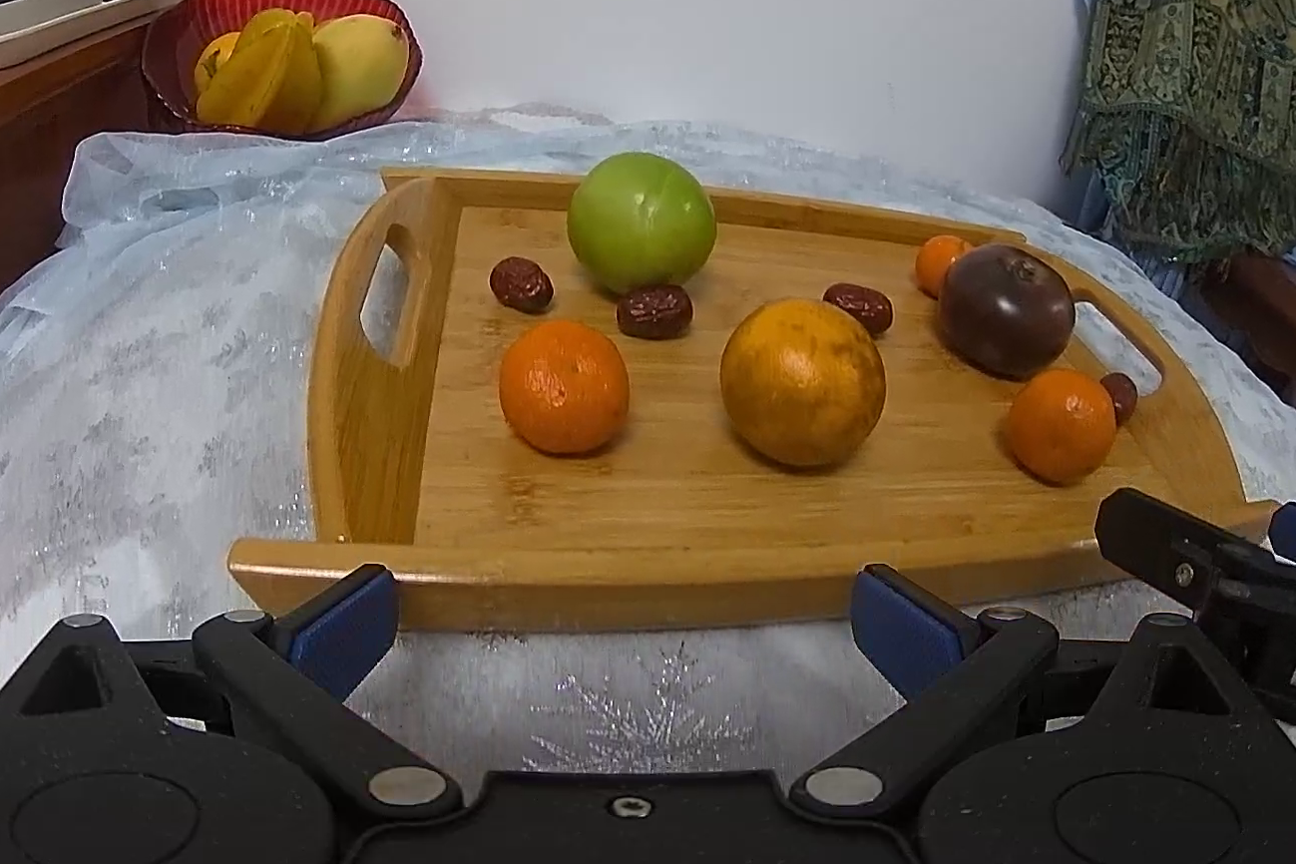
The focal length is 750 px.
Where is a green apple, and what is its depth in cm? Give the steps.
Location: (642, 222)
Edges: (567, 233), (712, 207)
Span in pixels = sqrt((712 - 567)**2 + (233 - 207)**2) = 147 px
Physical span ~ 5.9 cm
Distance = focal length * physical span / span in pixels = 750 * 5.9 / 147 = 30.1 cm
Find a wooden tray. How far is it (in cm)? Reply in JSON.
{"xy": [420, 461], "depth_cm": 22.1}
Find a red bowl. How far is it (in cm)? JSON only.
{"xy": [220, 7], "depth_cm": 49.4}
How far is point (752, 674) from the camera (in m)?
0.188
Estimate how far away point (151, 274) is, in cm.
31.0
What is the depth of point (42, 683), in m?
0.066
